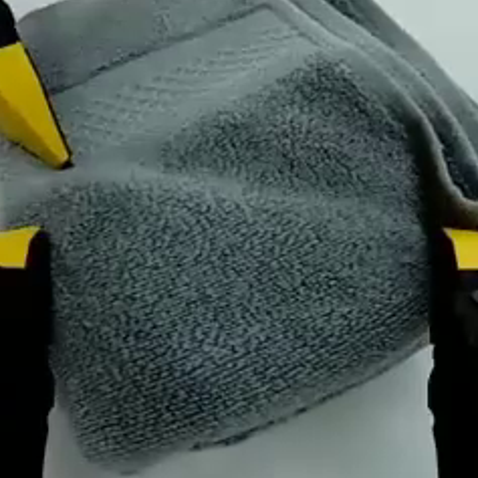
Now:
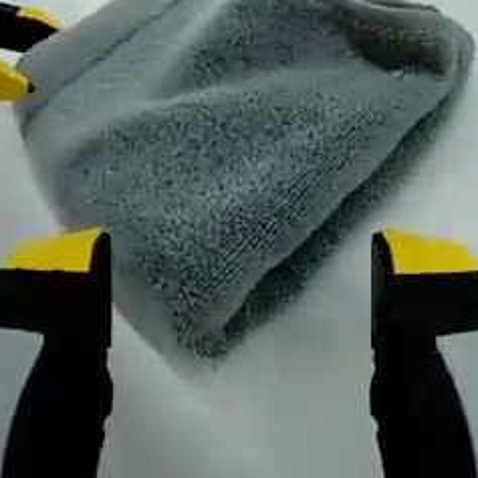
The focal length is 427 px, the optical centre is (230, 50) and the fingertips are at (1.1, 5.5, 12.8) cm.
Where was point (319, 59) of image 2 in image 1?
[376, 200]
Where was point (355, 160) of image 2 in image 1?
[368, 361]
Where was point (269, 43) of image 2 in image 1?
[321, 148]
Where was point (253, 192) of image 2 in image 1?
[230, 363]
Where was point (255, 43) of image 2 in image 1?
[303, 141]
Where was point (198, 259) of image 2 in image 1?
[135, 411]
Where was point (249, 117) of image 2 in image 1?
[261, 260]
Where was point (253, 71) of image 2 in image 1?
[289, 179]
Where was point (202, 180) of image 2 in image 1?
[173, 316]
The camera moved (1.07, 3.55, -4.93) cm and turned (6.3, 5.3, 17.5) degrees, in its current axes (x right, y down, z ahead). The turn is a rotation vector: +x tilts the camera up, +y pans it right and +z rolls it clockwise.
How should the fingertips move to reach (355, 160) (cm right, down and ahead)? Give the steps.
In image 1: (368, 361)
Lens distortion: too large to triangulate
Depth ≈ 14.4 cm
Right of the camera ≈ 4.5 cm
Down from the camera ≈ 3.9 cm
Offset = (right, down, depth) − fingertips = (4.5, 3.9, 14.4) − (1.1, 5.5, 12.8) = (3.4, -1.6, 1.6) cm
If I closed now, would that point be between the fingertips? no
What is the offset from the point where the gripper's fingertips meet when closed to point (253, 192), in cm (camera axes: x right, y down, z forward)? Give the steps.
In image 1: (230, 363)
Lens distortion: too large to triangulate
Depth ≈ 13.4 cm
Right of the camera = (x − centre x) × depth ÷ focal length = (253 − 230) × 13.4 ÷ 427 = 0.7 cm
Down from the camera = (y − centre y) × depth ÷ focal length = (192 − 50) × 13.4 ÷ 427 = 4.5 cm
Offset = (right, down, depth) − fingertips = (0.7, 4.5, 13.4) − (1.1, 5.5, 12.8) = (-0.4, -1.0, 0.6) cm
If I closed now, would that point be between the fingertips? maybe
